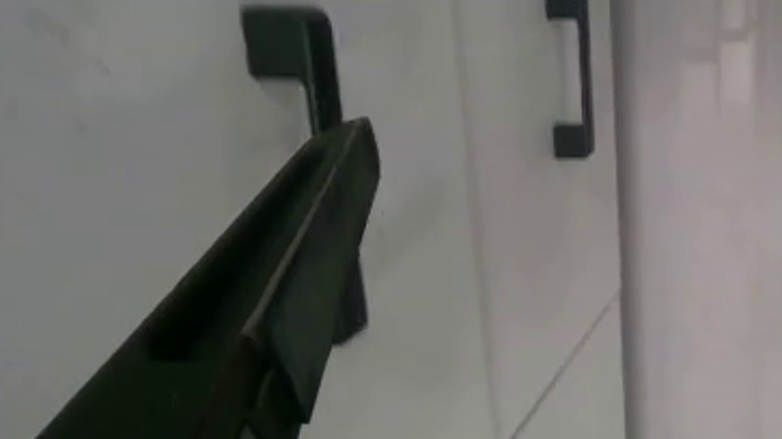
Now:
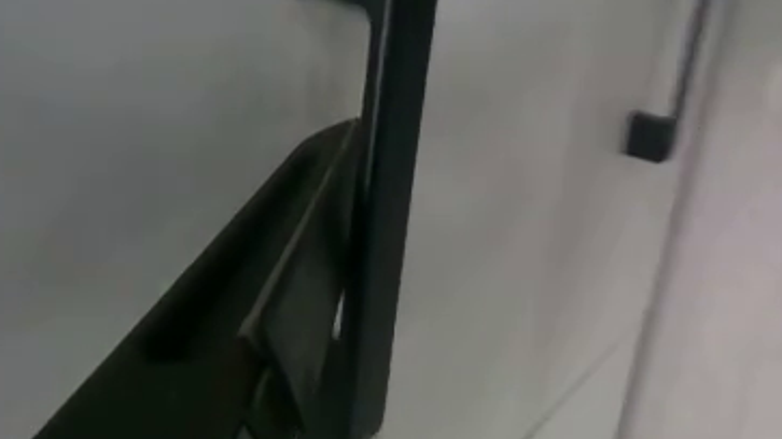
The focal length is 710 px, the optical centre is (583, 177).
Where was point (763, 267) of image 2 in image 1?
[720, 229]
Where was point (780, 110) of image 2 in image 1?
[699, 95]
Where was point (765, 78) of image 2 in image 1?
[680, 72]
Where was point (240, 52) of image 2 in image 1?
[298, 109]
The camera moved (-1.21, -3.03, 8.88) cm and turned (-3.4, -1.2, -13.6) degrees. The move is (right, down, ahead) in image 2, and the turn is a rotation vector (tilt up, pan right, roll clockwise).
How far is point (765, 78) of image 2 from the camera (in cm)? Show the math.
Match in image 1: (680, 72)
Lens distortion: small
With the camera's turn undone = (680, 72) rotated by (3.4, 1.2, 13.6) degrees = (723, 56)
Parallax in x = 723 - 765 = -42 px
Pixels from centre = 723 - 583 = 140 px
Depth = (focal length · move right - pixels from centre · move ahead) / parallax = (710 · (-1.21) - 140 · 8.88) / (-42) = (-859.1 - 1243.2) / (-42) = -2102.3 / (-42) = 50.1 cm
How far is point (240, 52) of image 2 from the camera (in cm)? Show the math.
Match in image 1: (298, 109)
Lens distortion: small
With the camera's turn undone = (298, 109) rotated by (3.4, 1.2, 13.6) degrees = (341, 4)
Parallax in x = 341 - 240 = 101 px
Pixels from centre = 341 - 583 = -242 px
Depth = (focal length · move right - pixels from centre · move ahead) / parallax = (710 · (-1.21) - (-242) · 8.88) / 101 = (-859.1 - (-2148.96)) / 101 = 1289.86 / 101 = 12.8 cm
